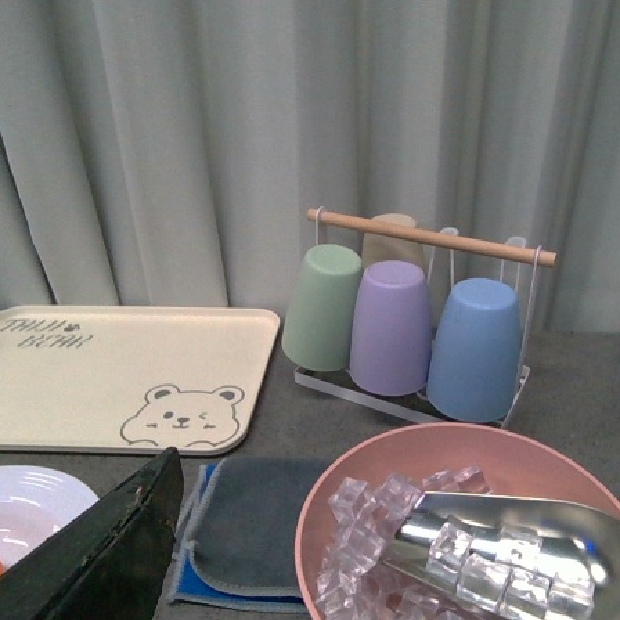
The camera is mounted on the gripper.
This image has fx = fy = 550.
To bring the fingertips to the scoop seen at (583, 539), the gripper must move 12.2 centimetres to the right, 18.3 centimetres down and 13.6 centimetres forward.
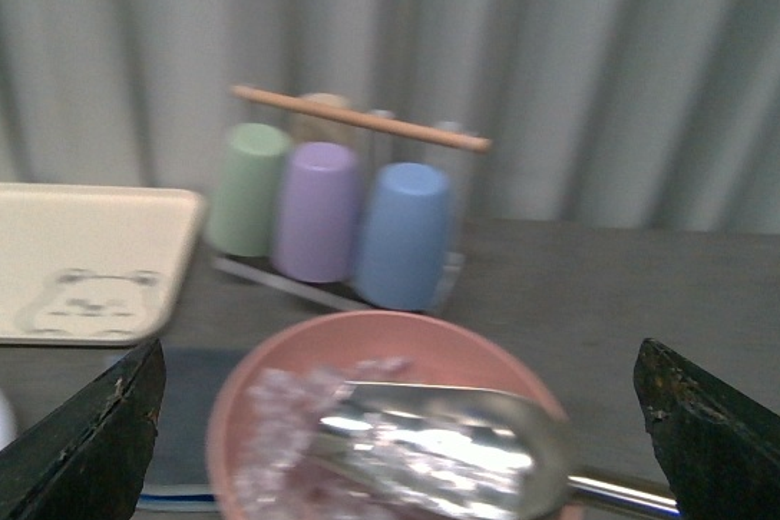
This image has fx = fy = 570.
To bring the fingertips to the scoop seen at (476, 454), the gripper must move 6.6 centimetres to the right, 19.6 centimetres down and 13.2 centimetres forward.
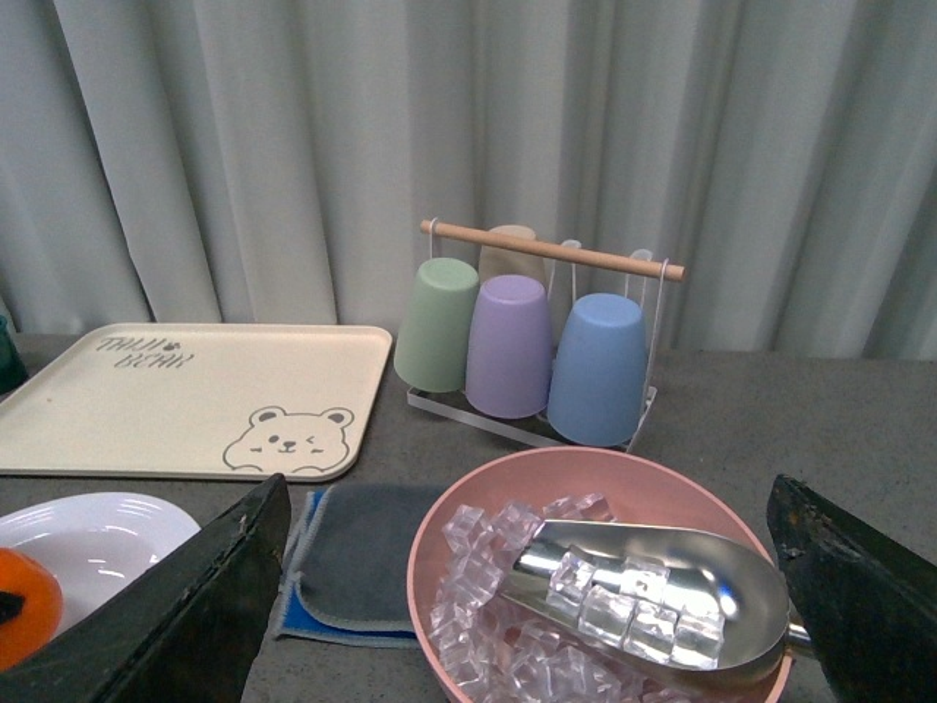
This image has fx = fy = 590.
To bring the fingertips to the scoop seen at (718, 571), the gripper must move 12.3 centimetres to the right, 18.2 centimetres down and 13.4 centimetres forward.
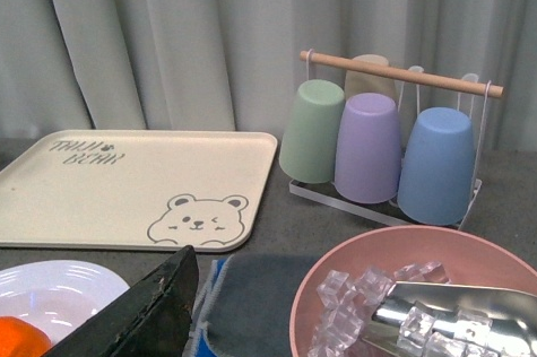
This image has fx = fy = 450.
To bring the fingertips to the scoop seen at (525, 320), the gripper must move 12.2 centimetres to the right, 18.3 centimetres down and 13.6 centimetres forward.
